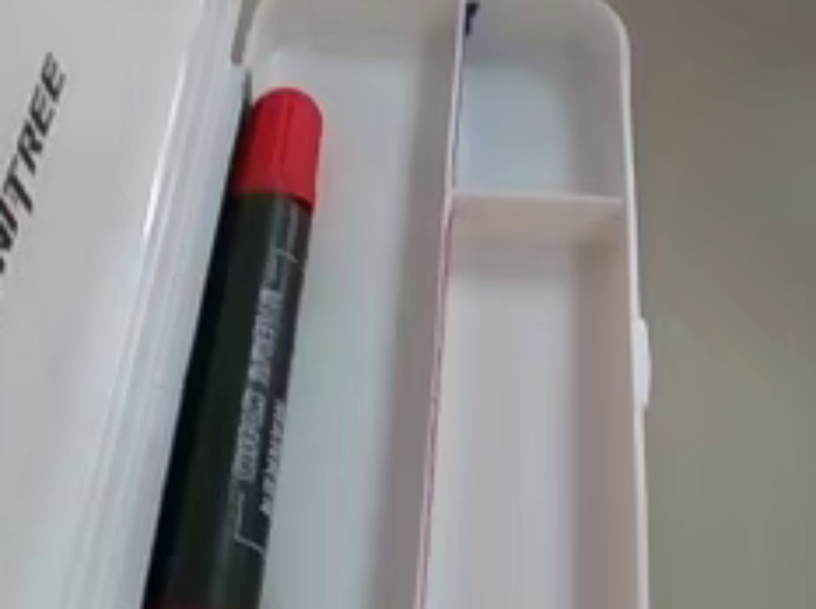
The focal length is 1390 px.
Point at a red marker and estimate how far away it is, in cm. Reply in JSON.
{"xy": [243, 351], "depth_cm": 25.6}
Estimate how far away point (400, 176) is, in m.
0.30
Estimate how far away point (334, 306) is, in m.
0.28
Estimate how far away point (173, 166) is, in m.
0.27
